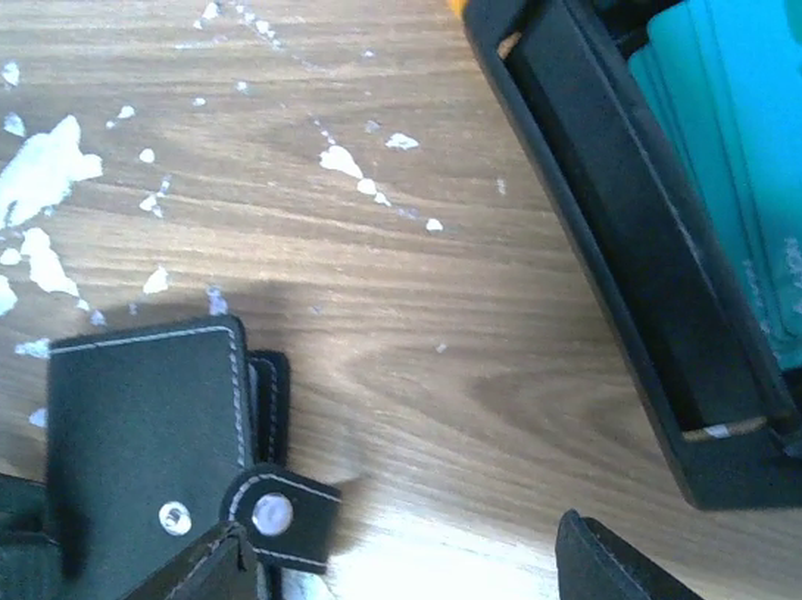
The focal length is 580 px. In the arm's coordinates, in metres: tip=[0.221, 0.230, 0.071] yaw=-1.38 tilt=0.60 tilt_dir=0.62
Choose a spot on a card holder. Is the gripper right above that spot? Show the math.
Card holder: pixel (144, 441)
Where the gripper would land: (469, 495)
Error right in the image ≈ -0.085 m
Error up in the image ≈ 0.015 m
Image right, in the arm's axes = (cos(yaw), sin(yaw)) = (cos(-1.38), sin(-1.38)) = (0.190, -0.982)
Image up, in the arm's axes = (-sin(yaw), cos(yaw)) = (0.982, 0.190)
Move = error right · image right + error up · image up = -0.085 · (0.190, -0.982) + 0.015 · (0.982, 0.190) = (-0.001, 0.086) m
New position = tip + move = (0.221, 0.230) + (-0.001, 0.086) = (0.220, 0.316) m
Distance to move = √((-0.001)² + 0.086²) = 0.086 m
Lined up (within 0.02 m)? 0.086 ≥ 0.02, so no
